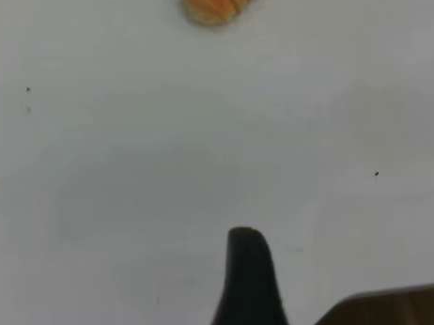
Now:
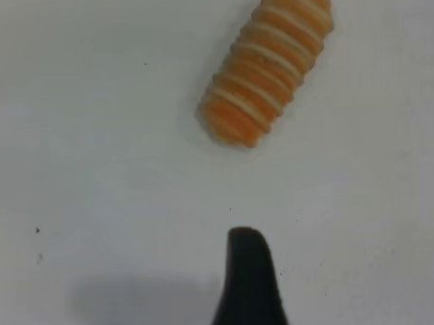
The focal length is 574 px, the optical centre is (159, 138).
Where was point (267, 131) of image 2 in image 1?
[239, 11]
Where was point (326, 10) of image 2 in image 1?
out of view
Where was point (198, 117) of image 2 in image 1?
[180, 7]
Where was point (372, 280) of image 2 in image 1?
[333, 136]
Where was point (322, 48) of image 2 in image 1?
out of view
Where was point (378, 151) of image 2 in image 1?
[339, 37]
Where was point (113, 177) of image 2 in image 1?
[100, 51]
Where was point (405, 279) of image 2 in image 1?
[363, 136]
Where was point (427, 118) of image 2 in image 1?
[383, 13]
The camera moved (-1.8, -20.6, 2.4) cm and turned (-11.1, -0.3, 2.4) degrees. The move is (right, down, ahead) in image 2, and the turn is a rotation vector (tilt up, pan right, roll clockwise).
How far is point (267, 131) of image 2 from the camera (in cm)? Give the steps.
Same point in image 1: (239, 11)
Lens distortion: small
Corrected for the turn = (239, 11) rotated by (11.1, 0.3, -2.4) degrees = (239, -116)
Disparity in y = -116 - 131 = -247 px
Pixels from centre = -116 - 138 = -254 px
Depth = (focal length * move down - pixels from centre * move ahead) / disparity = (574 * (-20.6) - (-254) * 2.4) / (-247) = (-11824.4 - (-609.6)) / (-247) = -11214.8 / (-247) = 45.4 cm
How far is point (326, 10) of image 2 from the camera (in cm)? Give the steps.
Same point in image 1: out of view, so can't triangulate
Estimated depth ~ 46.9 cm
